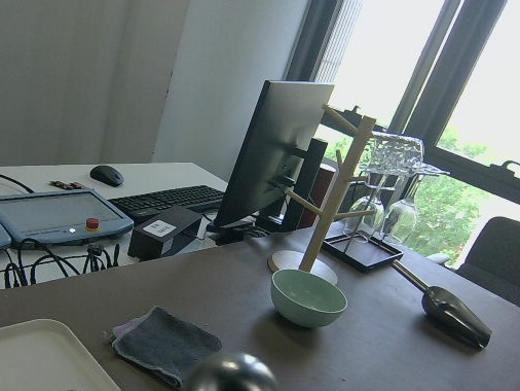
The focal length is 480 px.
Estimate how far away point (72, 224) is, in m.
1.097
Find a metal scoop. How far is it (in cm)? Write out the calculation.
Pixel: (441, 304)
Edge pixels: (394, 260), (484, 347)
Apparent size = √((484 − 394)² + (347 − 260)²) = 125 px
Physical size ≈ 24.3 cm
Depth = focal length × physical size ÷ apparent size = 480 × 24.3 ÷ 125 = 93.3 cm
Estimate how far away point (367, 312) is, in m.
0.931
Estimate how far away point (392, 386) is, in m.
0.736
